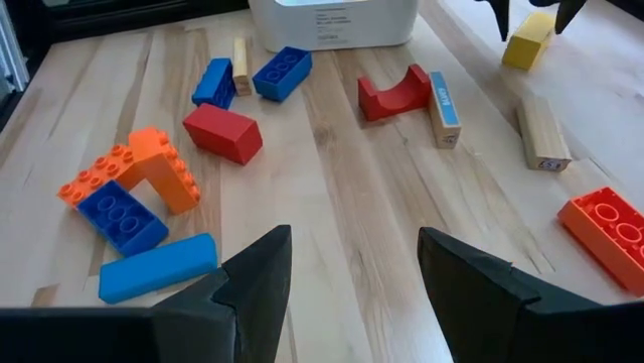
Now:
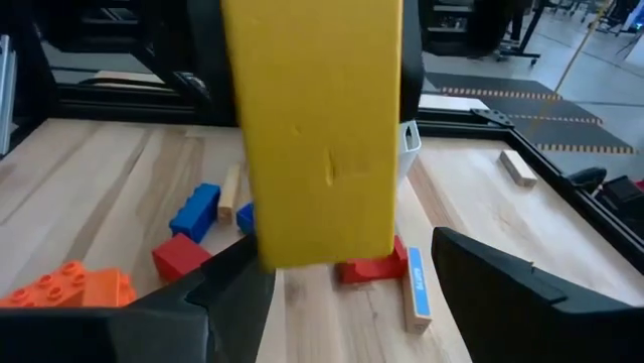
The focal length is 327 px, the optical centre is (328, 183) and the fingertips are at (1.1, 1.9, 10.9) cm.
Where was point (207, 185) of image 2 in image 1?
[218, 59]
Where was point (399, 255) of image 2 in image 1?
[421, 79]
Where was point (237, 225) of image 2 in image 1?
[258, 92]
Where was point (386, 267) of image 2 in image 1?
[410, 97]
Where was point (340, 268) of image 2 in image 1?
[363, 105]
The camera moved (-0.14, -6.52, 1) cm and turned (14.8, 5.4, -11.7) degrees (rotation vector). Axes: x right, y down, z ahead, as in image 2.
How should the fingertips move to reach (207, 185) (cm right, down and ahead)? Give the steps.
Match in image 1: (218, 59)
Lens distortion: small
With the camera's turn undone = (218, 59) rotated by (-14.8, -5.4, 11.7) degrees = (210, 124)
Disparity in y = 124 - 185 = -61 px
Pixels from centre = 124 - 183 = -59 px
Depth = (focal length * move down - pixels from centre * move ahead) / disparity = (327 * (-6.52) - (-59) * 1) / (-61) = (-2132.04 - (-59)) / (-61) = -2073.04 / (-61) = 34.0 cm
Right of the camera = (x - centre x) * depth / focal length = (207 - 328) * 34.0 / 327 = -12.6 cm
Down from the camera = (y - centre y) * depth / focal length = (185 - 183) * 34.0 / 327 = 0.2 cm
From the fingertips = (right, down, depth) - fingertips = (-12.6, 0.2, 34.0) - (1.1, 1.9, 10.9) = (-13.7, -1.7, 23.1) cm
If I closed now, would that point be between the fingertips? no
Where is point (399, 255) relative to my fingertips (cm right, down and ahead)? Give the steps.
Match in image 1: (421, 79)
Lens distortion: small
With the camera's turn undone = (421, 79) rotated by (-14.8, -5.4, 11.7) degrees = (395, 184)
Disparity in y = 184 - 255 = -71 px
Pixels from centre = 184 - 183 = 1 px
Depth = (focal length * move down - pixels from centre * move ahead) / disparity = (327 * (-6.52) - 1 * 1) / (-71) = (-2132.04 - 1) / (-71) = -2133.04 / (-71) = 30.0 cm
Right of the camera = (x - centre x) * depth / focal length = (399 - 328) * 30.0 / 327 = 6.5 cm
Down from the camera = (y - centre y) * depth / focal length = (255 - 183) * 30.0 / 327 = 6.6 cm
From the fingertips = (right, down, depth) - fingertips = (6.5, 6.6, 30.0) - (1.1, 1.9, 10.9) = (5.4, 4.7, 19.1) cm
If I closed now, would that point be between the fingertips? no
